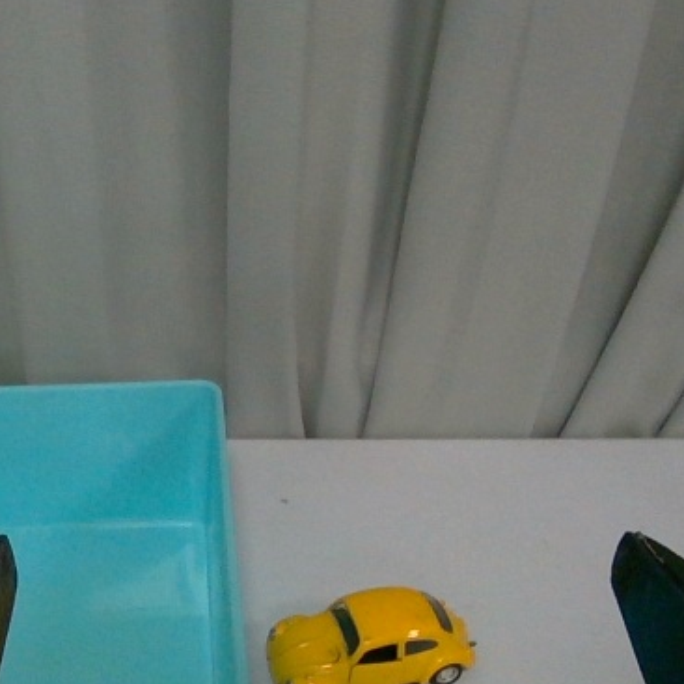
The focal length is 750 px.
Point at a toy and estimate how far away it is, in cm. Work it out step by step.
Location: (369, 647)
Opposite edges: (269, 667), (464, 625)
Apparent span = sqrt((464 - 269)^2 + (667 - 625)^2) = 199 px
True span: about 10.3 cm
Distance from the camera = focal length * true span / apparent span = 750 * 10.3 / 199 = 38.8 cm
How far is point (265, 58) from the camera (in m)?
0.40
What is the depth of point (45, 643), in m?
0.40
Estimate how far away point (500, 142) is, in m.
0.43
